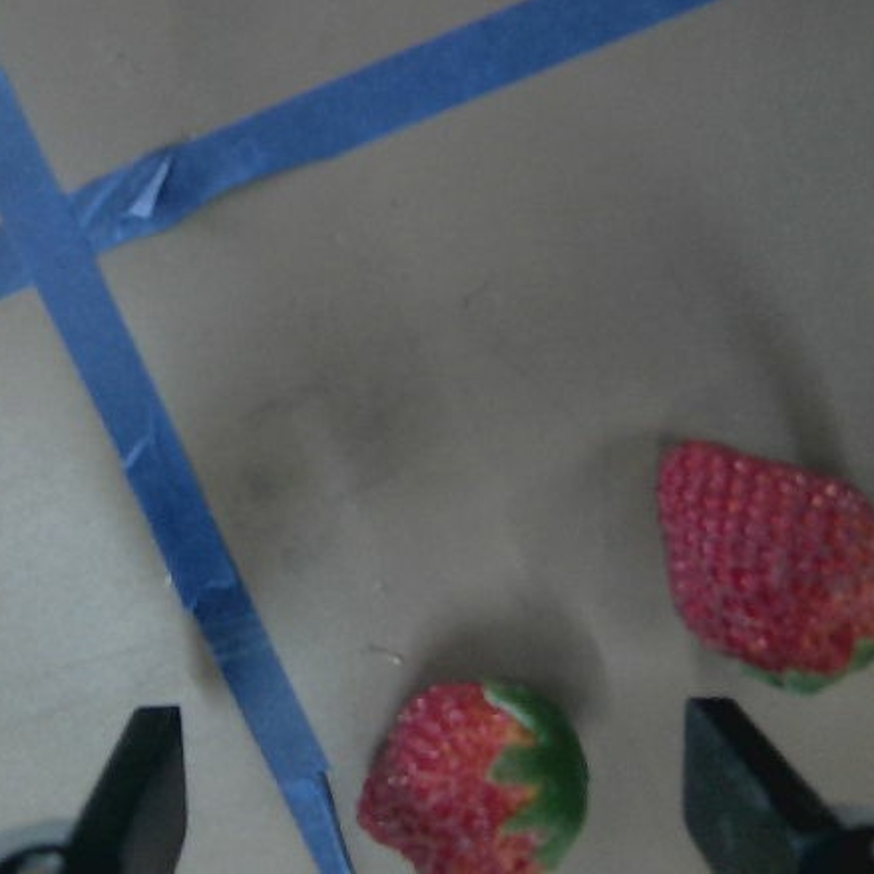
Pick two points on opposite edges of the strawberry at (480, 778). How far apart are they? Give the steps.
True size ≈ 3.5 cm
Opposite edges: (367, 778), (586, 778)
Apparent size = 586 − 367 = 219 px
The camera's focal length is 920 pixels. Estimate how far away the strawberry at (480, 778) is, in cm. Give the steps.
Distance = focal length × true size ÷ apparent size = 920 × 3.5 ÷ 219 = 14.7 cm
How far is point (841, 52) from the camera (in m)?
0.134
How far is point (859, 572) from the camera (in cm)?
12.7
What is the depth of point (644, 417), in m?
0.148
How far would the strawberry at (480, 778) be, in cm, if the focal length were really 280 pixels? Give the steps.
Distance = focal length × true size ÷ apparent size = 280 × 3.5 ÷ 219 = 4.5 cm
